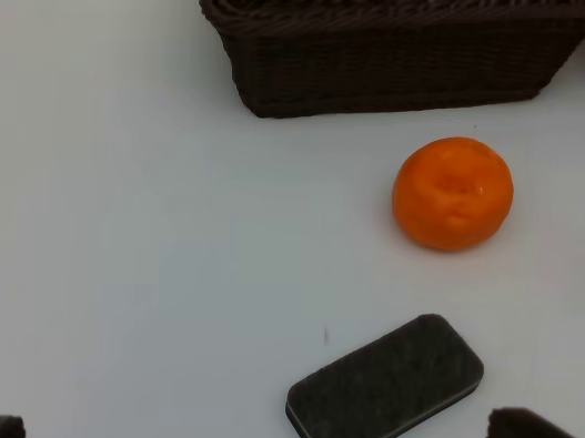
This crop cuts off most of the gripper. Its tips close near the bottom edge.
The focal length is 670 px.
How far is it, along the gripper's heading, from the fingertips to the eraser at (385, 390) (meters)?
0.219 meters
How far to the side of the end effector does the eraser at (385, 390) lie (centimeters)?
Right by 8.2 centimeters
